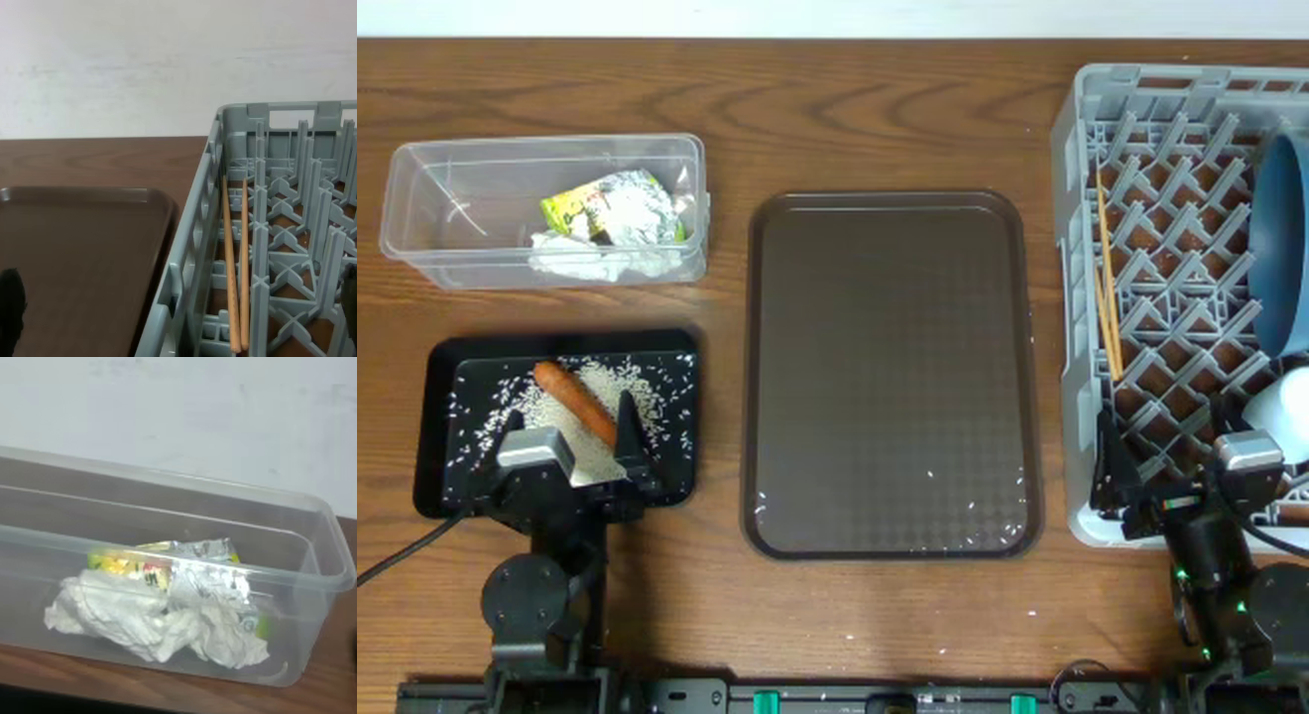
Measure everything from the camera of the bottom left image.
distant one of point 238,657, point 318,386: point 318,386
point 164,612/point 321,565 farther from lens: point 321,565
depth at point 20,539: 28.6 cm
the tissue near 140,619 depth value: 31.2 cm
point 134,571 depth estimate: 29.2 cm
point 241,658 camera range: 32.2 cm
